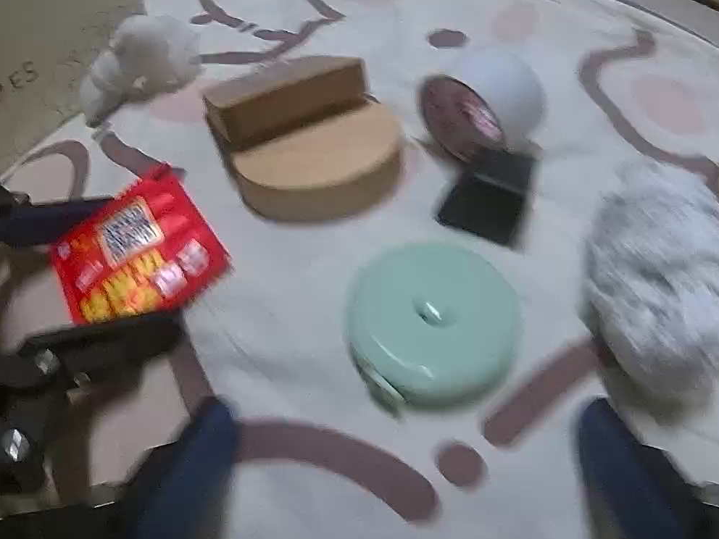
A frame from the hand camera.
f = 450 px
> To narrow the gap between the round mint-green tape measure at [434, 320] and the red snack packet at [148, 251] by nudging only the red snack packet at [148, 251], which side of the red snack packet at [148, 251] do you touch, right or left, in the camera's view?
left
> If the round mint-green tape measure at [434, 320] drifted to the right in the image, would it gain clearance from the red snack packet at [148, 251]?
yes
